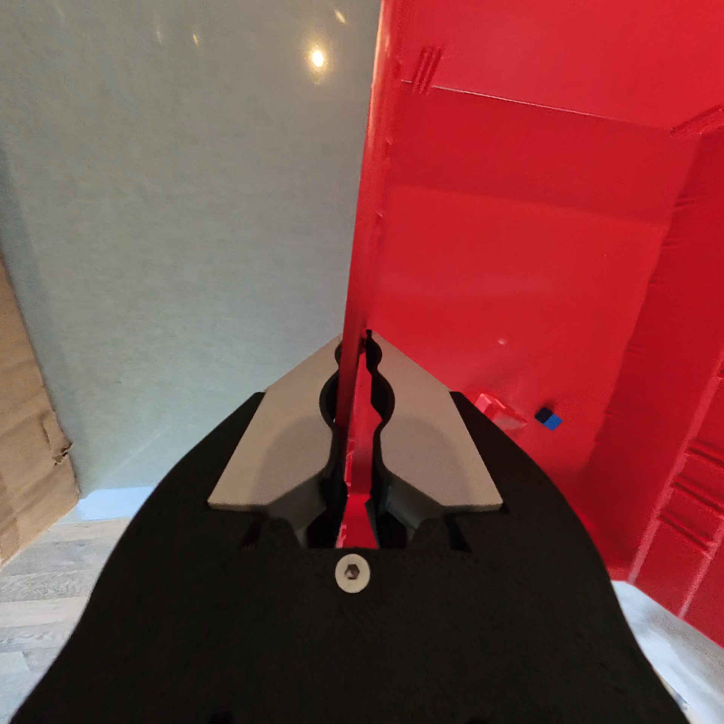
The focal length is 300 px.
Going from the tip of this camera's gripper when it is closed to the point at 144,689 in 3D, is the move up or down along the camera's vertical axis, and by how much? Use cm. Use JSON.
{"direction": "down", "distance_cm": 5.7}

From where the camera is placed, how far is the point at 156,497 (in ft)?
0.216

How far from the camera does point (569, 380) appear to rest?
213 mm

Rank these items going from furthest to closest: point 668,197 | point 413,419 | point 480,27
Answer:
point 668,197
point 480,27
point 413,419

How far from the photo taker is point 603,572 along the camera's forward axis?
0.175ft

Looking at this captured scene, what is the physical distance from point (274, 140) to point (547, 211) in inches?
6.43

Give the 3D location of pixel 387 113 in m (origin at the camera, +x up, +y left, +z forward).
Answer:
(0.075, -0.008, 0.092)

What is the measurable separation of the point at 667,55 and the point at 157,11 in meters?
0.242

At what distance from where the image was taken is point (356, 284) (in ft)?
0.331

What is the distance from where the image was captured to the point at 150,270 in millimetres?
182

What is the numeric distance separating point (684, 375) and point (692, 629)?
2928 mm

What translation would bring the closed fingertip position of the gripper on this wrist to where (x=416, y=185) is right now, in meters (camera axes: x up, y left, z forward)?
(0.086, -0.031, 0.020)

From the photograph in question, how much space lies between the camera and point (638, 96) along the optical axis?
157 mm

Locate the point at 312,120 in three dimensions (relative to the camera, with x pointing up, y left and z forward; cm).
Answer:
(13.4, 2.7, 16.8)

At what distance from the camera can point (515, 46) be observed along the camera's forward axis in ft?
0.449

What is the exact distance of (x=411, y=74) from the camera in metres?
0.155

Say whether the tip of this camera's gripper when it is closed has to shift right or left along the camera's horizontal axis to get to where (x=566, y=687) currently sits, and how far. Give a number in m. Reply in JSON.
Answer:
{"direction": "right", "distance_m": 0.027}

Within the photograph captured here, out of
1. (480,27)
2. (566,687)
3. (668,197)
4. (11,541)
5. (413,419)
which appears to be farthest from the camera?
(668,197)

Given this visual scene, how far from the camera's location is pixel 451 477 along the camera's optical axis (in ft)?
0.228

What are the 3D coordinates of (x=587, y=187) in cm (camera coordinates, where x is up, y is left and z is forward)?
(10.3, -13.3, 17.9)

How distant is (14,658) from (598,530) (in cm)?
279.4

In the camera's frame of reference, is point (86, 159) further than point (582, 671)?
Yes

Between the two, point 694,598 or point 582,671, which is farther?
point 694,598

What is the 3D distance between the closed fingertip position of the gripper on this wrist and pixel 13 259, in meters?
0.206

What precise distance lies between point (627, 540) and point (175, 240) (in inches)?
13.75

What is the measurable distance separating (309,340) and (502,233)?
0.446 feet

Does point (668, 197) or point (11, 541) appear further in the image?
point (668, 197)
